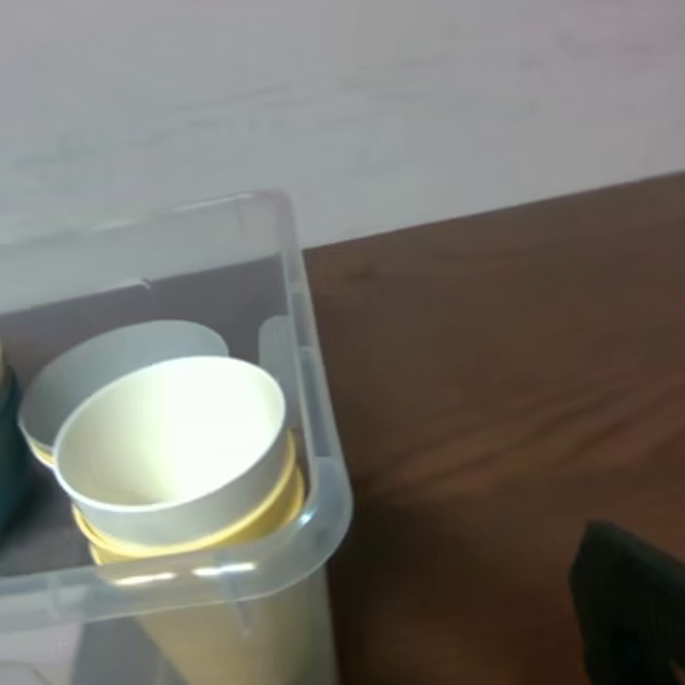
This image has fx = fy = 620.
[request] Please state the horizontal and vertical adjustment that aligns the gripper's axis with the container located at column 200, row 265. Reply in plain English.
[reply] To line the gripper up with the container located at column 200, row 265 in its own frame, it should move 4.5 centimetres to the left and 4.8 centimetres down.
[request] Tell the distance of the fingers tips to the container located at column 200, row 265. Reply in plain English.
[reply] The straight-line distance between the gripper tips and the container located at column 200, row 265 is 30.9 centimetres.
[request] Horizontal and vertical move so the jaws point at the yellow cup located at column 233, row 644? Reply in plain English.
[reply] Along its own axes, the gripper should go toward the yellow cup located at column 233, row 644 by 1.1 centimetres to the left and 8.8 centimetres down.
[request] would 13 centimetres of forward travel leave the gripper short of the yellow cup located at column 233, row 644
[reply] nope
